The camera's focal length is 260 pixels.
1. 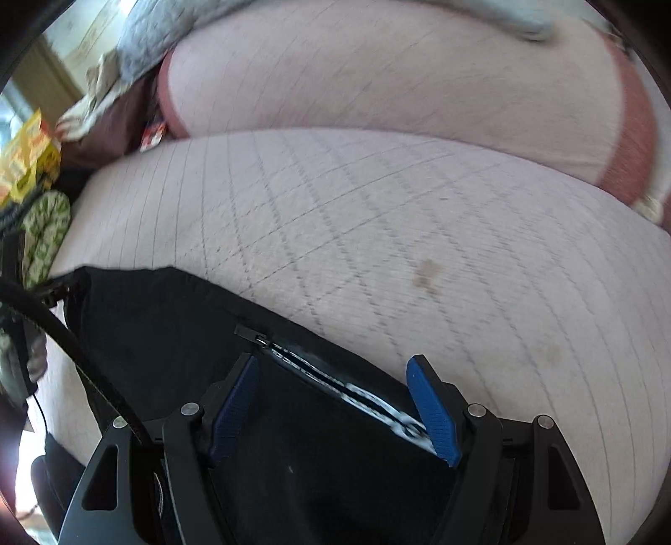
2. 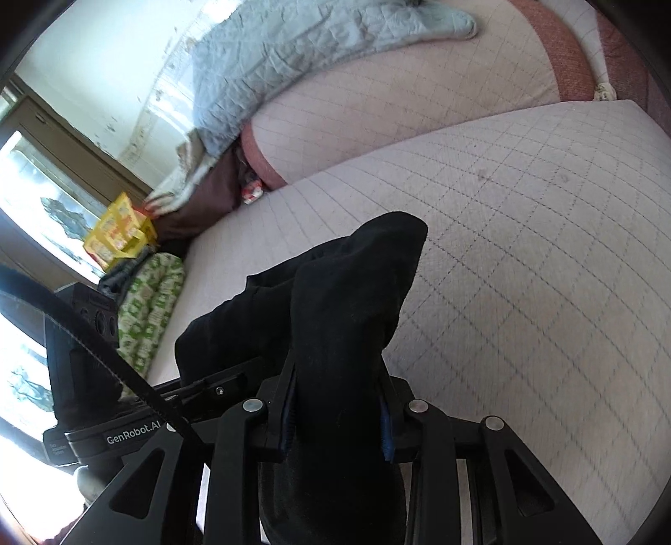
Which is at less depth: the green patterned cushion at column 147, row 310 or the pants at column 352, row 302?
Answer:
pants
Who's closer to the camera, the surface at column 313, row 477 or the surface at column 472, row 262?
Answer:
surface at column 313, row 477
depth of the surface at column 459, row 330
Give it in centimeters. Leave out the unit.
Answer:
19.0
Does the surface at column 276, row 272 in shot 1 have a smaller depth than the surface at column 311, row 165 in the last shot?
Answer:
yes
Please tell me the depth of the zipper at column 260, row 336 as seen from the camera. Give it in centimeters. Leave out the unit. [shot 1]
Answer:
15.3
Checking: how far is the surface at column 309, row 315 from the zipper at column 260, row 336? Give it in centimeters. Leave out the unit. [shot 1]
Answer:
3.9
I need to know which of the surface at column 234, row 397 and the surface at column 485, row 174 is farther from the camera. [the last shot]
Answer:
surface at column 485, row 174
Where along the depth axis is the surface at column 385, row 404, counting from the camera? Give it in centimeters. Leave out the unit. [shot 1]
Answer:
12.1
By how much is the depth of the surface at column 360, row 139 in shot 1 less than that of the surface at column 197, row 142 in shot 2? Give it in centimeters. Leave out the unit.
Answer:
28.8
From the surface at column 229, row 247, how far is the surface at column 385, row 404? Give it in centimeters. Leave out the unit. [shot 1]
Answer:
18.2
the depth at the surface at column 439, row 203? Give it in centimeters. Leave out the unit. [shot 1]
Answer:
20.0
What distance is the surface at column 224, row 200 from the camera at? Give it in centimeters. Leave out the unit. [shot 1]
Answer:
25.0
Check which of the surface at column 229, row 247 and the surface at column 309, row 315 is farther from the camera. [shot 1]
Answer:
surface at column 229, row 247
